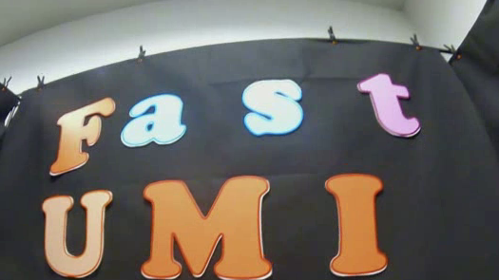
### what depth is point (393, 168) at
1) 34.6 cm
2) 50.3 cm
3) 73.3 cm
3)

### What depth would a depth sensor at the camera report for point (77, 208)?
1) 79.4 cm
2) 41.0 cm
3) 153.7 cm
1)

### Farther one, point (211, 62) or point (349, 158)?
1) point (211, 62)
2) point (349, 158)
1)

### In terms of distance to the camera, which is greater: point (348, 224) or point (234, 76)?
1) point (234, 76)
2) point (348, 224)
1)

